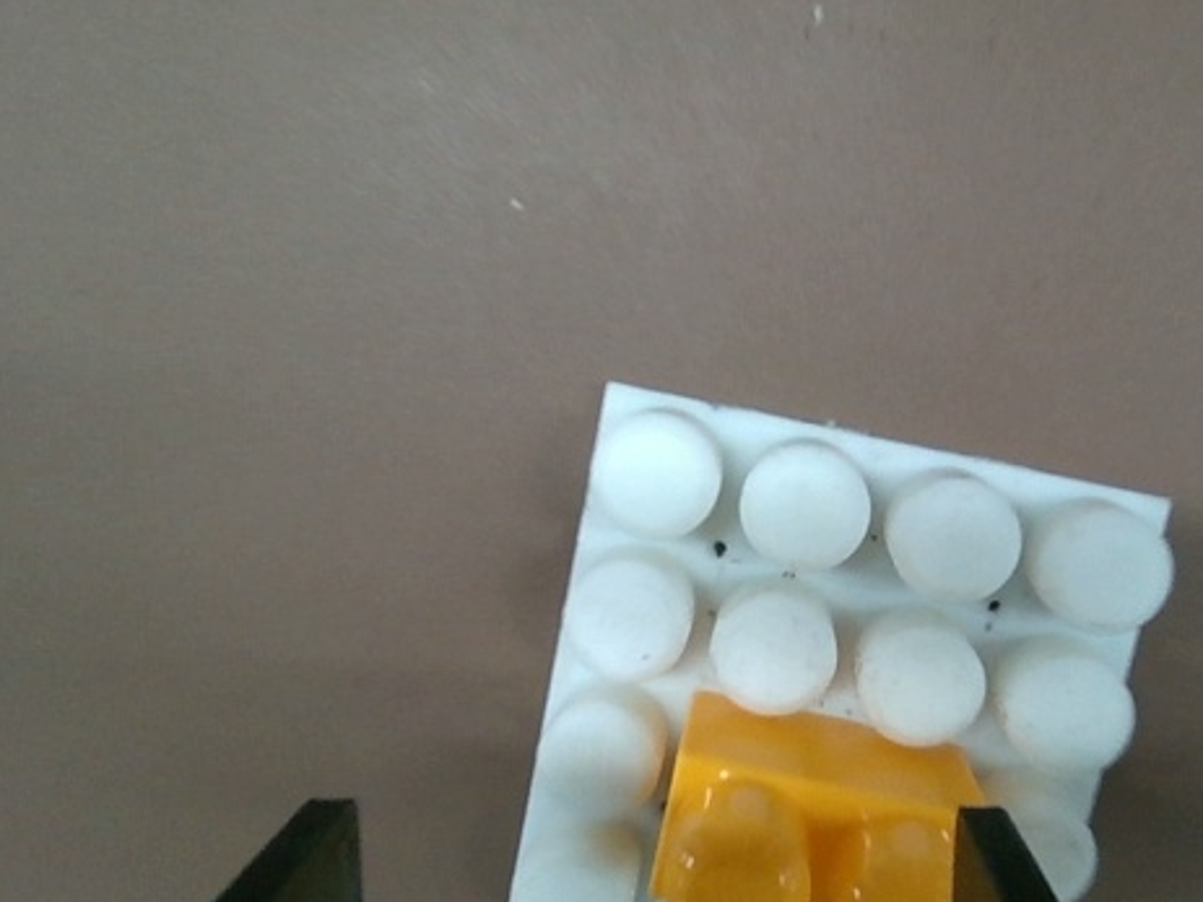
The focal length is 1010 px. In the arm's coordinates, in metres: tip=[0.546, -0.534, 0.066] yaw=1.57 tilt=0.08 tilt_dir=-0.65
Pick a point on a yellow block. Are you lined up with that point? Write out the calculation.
Yellow block: pixel (817, 838)
Going straight down, the gripper lands at: (685, 716)
Offset right in the image ≈ 0.026 m
Offset up in the image ≈ -0.019 m
Image right, in the arm's axes = (cos(yaw), sin(yaw)) = (cos(1.57), sin(1.57)) = (0.001, 1.000)
Image up, in the arm's axes = (-sin(yaw), cos(yaw)) = (-1.000, 0.001)
Move = offset right × image right + offset up × image up = 0.026 × (0.001, 1.000) + (-0.019) × (-1.000, 0.001) = (0.019, 0.026) m
Goal = tip + move = (0.546, -0.534) + (0.019, 0.026) = (0.565, -0.508) m
Length of the move = √(0.019² + 0.026²) = 0.032 m
Lined up (within 0.02 m)? 0.032 ≥ 0.02, so no
